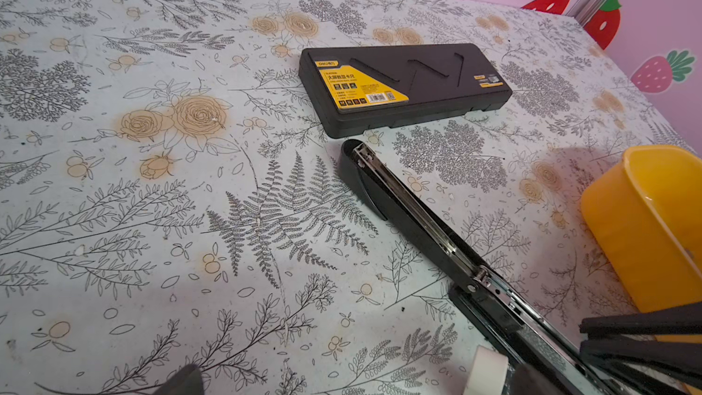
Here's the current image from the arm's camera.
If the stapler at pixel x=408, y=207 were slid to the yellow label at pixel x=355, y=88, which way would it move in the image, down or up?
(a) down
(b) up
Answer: b
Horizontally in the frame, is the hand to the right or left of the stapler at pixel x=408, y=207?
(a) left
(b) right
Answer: a
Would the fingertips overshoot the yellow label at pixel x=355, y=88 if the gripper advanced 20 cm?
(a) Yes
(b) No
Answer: b
